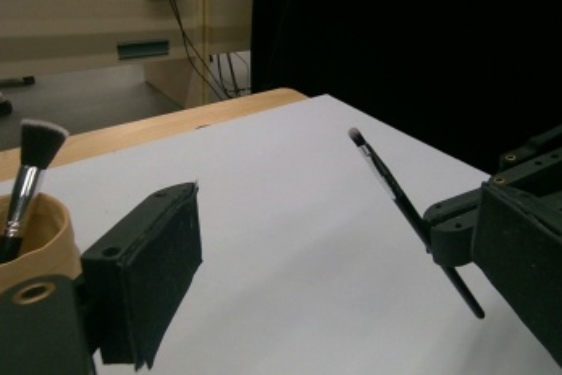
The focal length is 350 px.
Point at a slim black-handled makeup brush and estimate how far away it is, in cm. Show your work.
Pixel: (44, 136)
Edges: (20, 246), (46, 122)
Span in pixels = sqrt((46 - 20)^2 + (246 - 122)^2) = 127 px
Actual span ≈ 8.1 cm
Distance from the camera = focal length * actual span / span in pixels = 350 * 8.1 / 127 = 22.3 cm
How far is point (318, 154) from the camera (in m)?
0.489
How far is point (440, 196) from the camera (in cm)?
45.0
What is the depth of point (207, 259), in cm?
31.1
